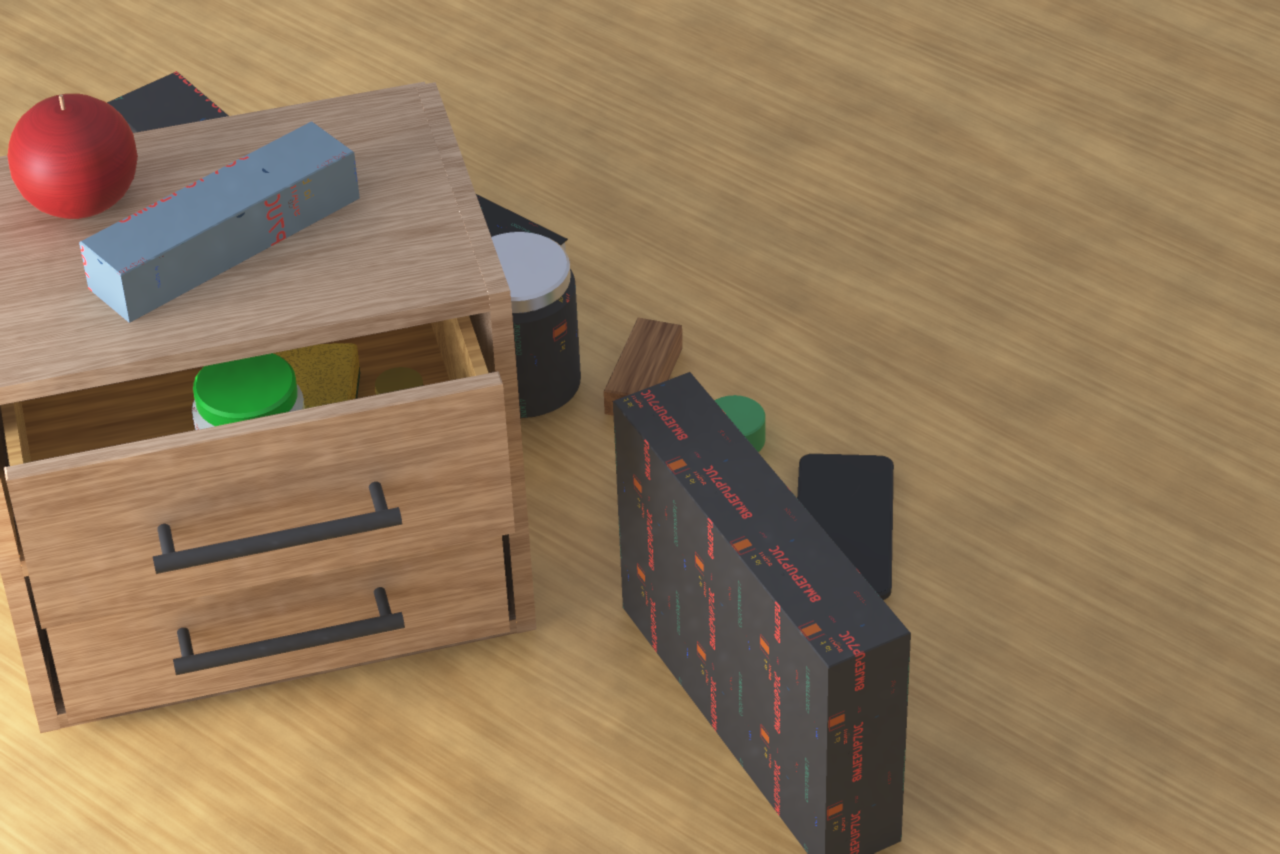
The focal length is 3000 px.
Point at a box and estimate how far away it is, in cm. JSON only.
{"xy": [762, 620], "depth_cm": 183.4}
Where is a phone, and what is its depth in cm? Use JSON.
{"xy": [853, 509], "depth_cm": 212.6}
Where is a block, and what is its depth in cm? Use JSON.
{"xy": [644, 359], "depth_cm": 222.5}
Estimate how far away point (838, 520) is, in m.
2.118
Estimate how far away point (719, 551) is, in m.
1.860
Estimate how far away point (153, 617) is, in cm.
194.4
